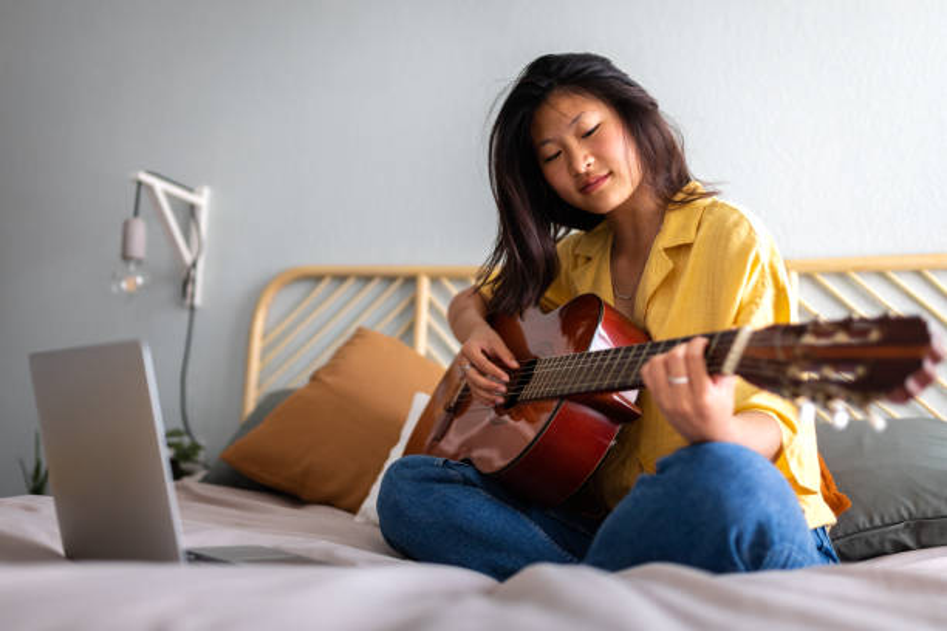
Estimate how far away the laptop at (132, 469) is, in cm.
76.3
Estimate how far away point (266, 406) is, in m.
1.85
